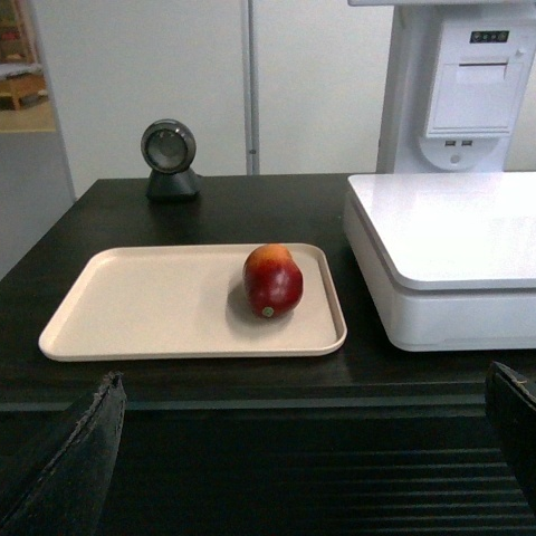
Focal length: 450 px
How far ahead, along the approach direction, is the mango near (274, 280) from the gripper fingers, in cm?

31.5cm

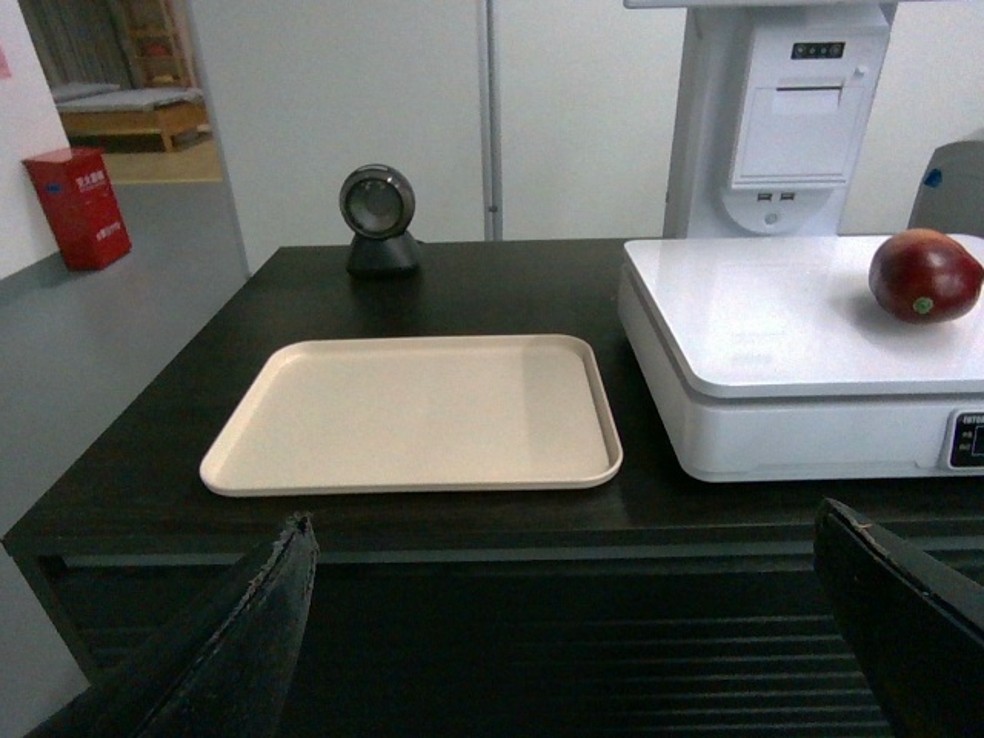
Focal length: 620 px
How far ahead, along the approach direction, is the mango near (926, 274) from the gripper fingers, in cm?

31.4cm

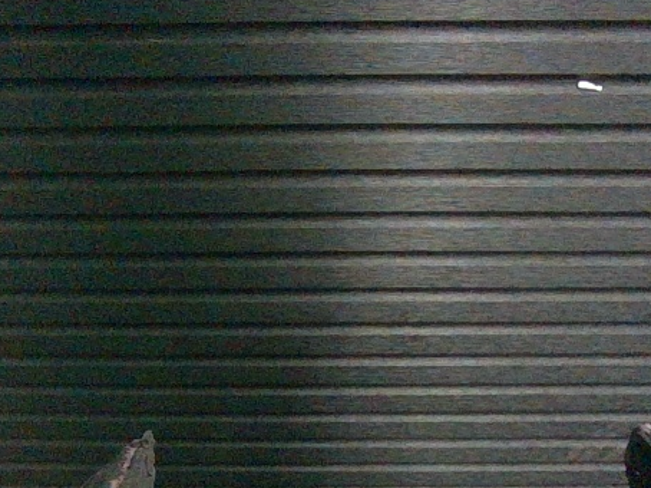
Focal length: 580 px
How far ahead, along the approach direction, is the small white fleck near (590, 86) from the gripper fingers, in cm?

22.2cm

